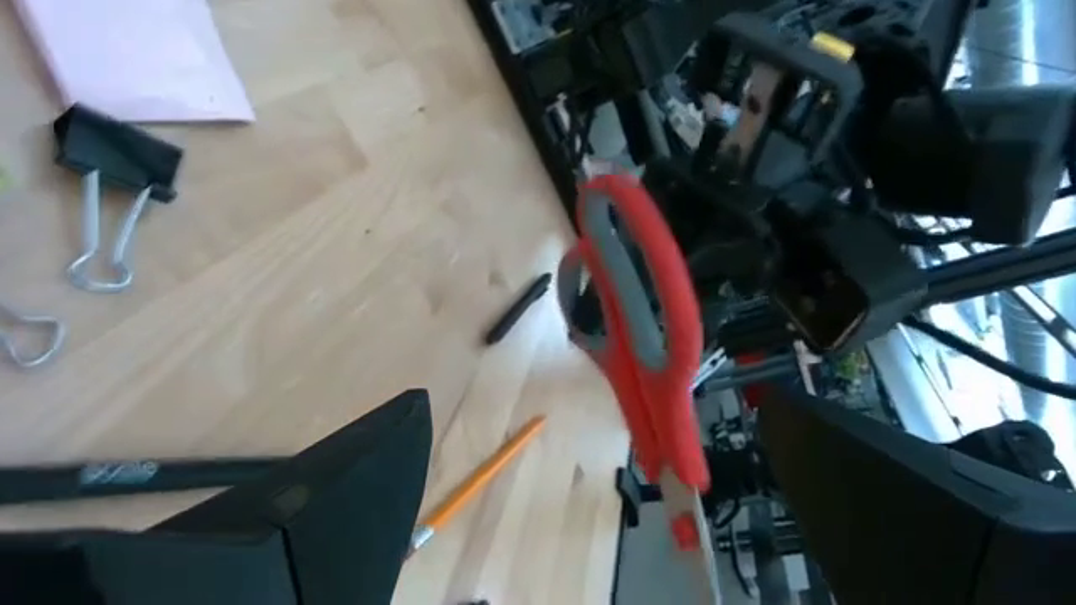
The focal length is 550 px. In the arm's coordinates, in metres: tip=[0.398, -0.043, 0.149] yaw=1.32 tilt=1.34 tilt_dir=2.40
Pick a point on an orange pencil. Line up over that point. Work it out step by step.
Orange pencil: pixel (443, 513)
Where the gripper would land: (132, 513)
Error right in the image ≈ 0.140 m
Error up in the image ≈ 0.040 m
Image right, in the arm's axes = (cos(yaw), sin(yaw)) = (cos(1.32), sin(1.32)) = (0.248, 0.969)
Image up, in the arm's axes = (-sin(yaw), cos(yaw)) = (-0.969, 0.248)
Move = error right × image right + error up × image up = 0.140 × (0.248, 0.969) + 0.040 × (-0.969, 0.248) = (-0.004, 0.146) m
Target = tip + move = (0.398, -0.043) + (-0.004, 0.146) = (0.394, 0.103) m
Distance to move = √((-0.004)² + 0.146²) = 0.146 m
Lined up already (within 0.02 m)? 0.146 ≥ 0.02, so no
